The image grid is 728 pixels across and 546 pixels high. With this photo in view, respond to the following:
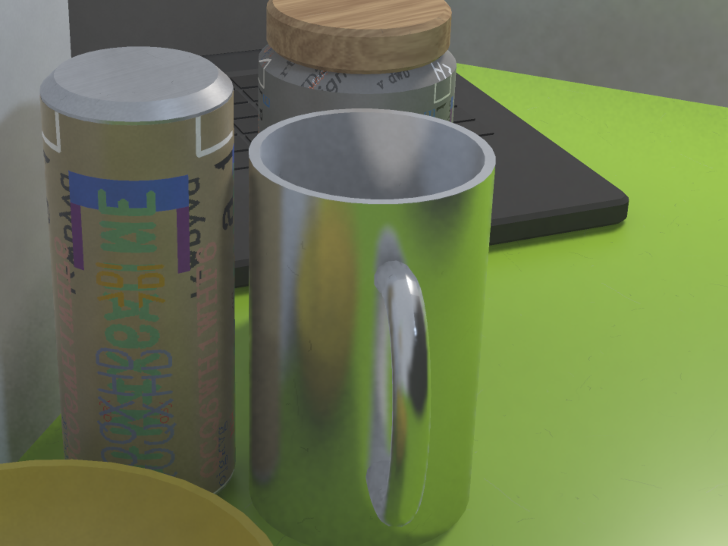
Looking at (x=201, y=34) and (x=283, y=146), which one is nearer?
(x=283, y=146)

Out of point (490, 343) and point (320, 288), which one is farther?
point (490, 343)

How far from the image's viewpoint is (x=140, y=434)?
17.44 inches

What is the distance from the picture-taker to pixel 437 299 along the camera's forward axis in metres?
0.418

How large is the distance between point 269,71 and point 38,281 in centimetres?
10.2

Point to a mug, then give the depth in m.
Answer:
[343, 327], 0.416 m

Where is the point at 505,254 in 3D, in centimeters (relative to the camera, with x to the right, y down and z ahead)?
(5.9, -0.8, 63.2)

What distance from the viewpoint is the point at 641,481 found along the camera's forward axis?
19.22 inches

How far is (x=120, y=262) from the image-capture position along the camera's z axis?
0.418 meters

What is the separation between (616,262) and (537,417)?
5.09 inches

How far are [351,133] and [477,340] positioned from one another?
7.4 centimetres

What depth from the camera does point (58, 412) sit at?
51.1cm

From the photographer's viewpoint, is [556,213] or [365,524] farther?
[556,213]

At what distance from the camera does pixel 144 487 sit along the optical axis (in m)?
0.411

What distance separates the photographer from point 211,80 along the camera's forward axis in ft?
1.370

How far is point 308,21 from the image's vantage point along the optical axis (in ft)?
1.604

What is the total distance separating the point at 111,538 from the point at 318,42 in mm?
171

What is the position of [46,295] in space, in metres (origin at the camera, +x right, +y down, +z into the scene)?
(-0.101, 0.007, 0.488)
